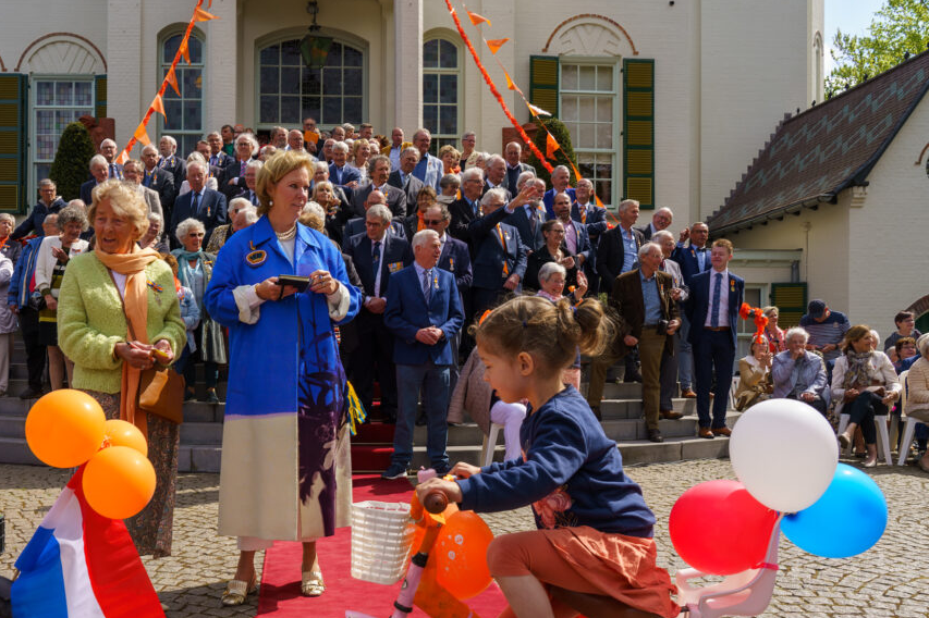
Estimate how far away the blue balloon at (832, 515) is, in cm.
243.9
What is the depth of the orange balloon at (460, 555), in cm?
250.2
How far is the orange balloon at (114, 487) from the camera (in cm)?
253.9
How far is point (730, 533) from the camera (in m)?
2.469
